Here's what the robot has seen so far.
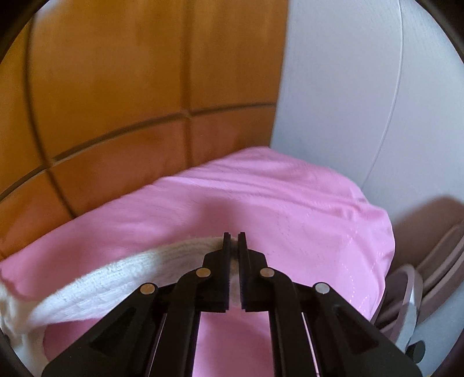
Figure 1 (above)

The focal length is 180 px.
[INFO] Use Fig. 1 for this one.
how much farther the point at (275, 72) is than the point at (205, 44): 18.7 centimetres
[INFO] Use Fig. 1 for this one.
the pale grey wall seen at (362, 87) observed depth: 34.2 centimetres
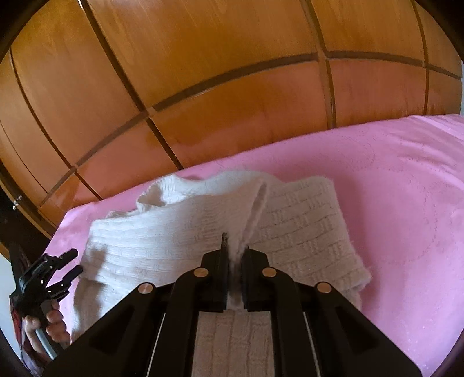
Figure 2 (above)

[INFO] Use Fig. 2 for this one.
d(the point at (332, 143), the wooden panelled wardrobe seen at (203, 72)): 26.1 centimetres
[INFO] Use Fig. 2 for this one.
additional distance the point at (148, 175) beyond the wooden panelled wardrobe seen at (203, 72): 18.6 centimetres
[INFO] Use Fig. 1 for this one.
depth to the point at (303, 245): 29.6 centimetres
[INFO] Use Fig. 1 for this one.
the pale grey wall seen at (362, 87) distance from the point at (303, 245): 48.8 centimetres
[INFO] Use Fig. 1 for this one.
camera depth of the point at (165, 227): 33.7 centimetres
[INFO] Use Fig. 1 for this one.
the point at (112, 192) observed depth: 38.6 centimetres
